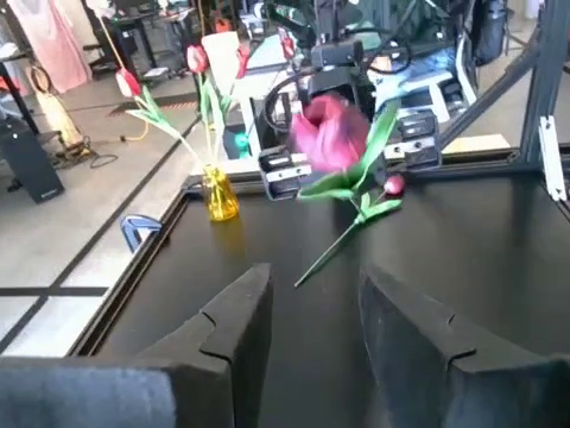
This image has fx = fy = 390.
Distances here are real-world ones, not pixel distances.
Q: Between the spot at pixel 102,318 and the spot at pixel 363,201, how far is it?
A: 0.494 metres.
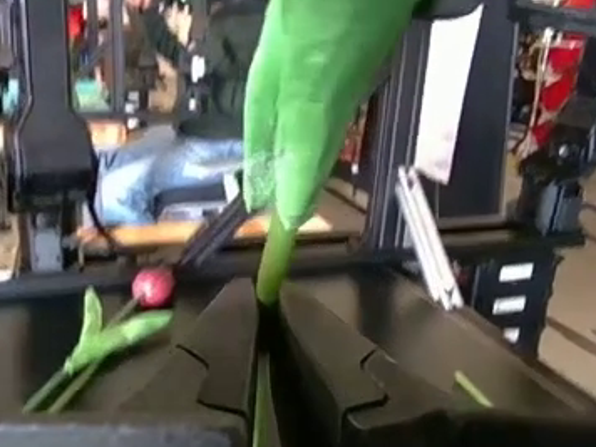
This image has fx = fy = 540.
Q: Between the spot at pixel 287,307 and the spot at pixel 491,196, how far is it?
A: 2.534 metres.
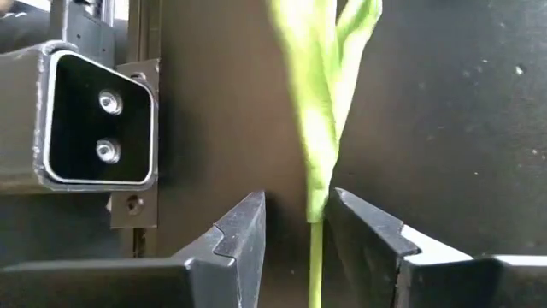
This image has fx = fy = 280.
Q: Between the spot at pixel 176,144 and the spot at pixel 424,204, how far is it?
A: 0.092 metres.
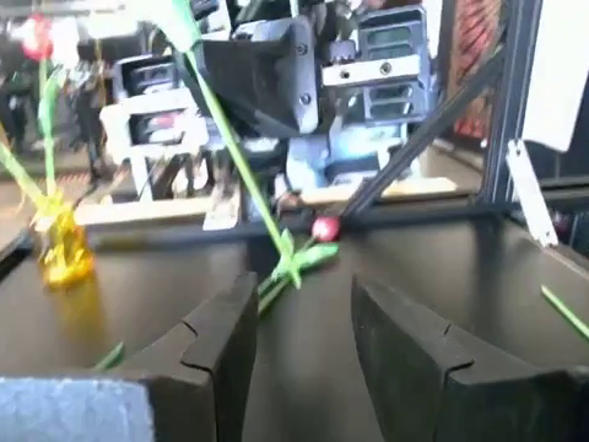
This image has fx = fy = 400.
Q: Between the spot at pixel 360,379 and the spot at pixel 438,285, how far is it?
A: 0.169 metres.
